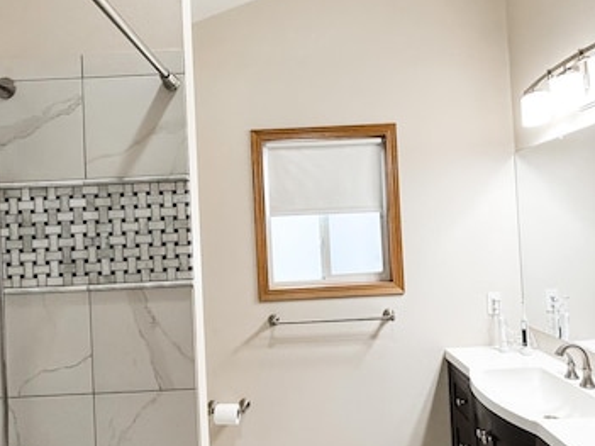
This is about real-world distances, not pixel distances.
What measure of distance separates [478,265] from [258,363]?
126cm

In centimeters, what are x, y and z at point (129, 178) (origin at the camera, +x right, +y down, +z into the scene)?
(-48, -13, 151)

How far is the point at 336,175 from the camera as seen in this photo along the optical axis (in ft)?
9.24

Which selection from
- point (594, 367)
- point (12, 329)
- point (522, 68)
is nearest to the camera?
point (12, 329)

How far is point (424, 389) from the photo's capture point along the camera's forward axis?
272 centimetres

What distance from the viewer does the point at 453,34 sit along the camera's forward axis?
2.80 metres

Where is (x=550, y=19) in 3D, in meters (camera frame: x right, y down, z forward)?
(1.13, -0.91, 2.35)

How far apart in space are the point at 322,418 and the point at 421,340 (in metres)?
0.65

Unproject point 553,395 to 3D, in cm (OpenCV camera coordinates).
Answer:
(105, 71, 216)

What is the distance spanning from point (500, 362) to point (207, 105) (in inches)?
75.9

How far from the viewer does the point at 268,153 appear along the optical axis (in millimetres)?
2823

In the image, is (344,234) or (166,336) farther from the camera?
(344,234)

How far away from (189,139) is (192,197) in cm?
17

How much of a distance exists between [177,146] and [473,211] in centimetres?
180

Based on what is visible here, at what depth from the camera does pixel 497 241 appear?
9.10 ft

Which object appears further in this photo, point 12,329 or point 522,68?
point 522,68

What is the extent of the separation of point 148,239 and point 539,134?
196 centimetres

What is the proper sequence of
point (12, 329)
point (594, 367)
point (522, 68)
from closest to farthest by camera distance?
point (12, 329)
point (594, 367)
point (522, 68)

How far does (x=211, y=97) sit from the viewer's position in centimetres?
278

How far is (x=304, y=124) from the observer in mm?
2782

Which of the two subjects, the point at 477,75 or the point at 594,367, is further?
the point at 477,75

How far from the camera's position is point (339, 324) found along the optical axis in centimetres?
274

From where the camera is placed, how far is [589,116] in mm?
2139
